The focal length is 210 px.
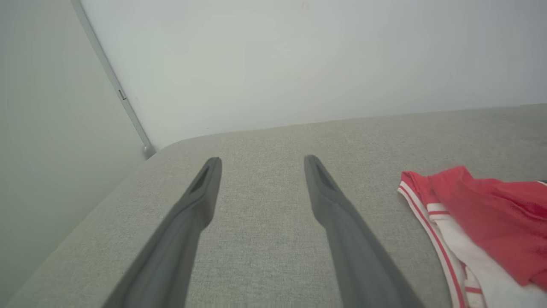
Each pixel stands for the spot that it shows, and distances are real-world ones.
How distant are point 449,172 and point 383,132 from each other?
19.5 cm

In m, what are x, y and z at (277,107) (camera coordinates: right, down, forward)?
(0.014, -0.128, 0.685)

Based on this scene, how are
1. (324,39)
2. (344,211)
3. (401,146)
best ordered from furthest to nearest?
1. (324,39)
2. (401,146)
3. (344,211)

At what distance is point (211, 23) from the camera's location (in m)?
0.591

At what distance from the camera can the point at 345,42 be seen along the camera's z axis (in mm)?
567

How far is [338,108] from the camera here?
25.88 inches

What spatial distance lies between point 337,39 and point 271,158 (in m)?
0.410

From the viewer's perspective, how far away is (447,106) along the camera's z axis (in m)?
0.607

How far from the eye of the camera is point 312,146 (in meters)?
0.384

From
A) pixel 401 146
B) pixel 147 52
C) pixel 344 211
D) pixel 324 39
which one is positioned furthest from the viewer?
pixel 147 52

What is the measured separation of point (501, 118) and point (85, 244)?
0.712 metres

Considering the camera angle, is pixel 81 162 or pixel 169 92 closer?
pixel 81 162

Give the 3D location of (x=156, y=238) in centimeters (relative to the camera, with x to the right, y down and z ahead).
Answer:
(-3.7, 2.9, 6.4)

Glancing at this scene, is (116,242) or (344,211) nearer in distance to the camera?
(344,211)

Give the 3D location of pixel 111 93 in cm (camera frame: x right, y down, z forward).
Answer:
(-55.6, -17.8, 69.7)

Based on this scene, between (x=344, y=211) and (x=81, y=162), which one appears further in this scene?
(x=81, y=162)

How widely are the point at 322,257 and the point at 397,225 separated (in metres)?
0.087

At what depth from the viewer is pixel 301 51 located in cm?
59.4

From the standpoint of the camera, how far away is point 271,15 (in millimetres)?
562

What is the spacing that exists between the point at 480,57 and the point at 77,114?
1.143 meters

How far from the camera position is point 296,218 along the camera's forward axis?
245mm

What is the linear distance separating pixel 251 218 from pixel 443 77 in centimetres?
65.9

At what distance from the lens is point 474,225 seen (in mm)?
171
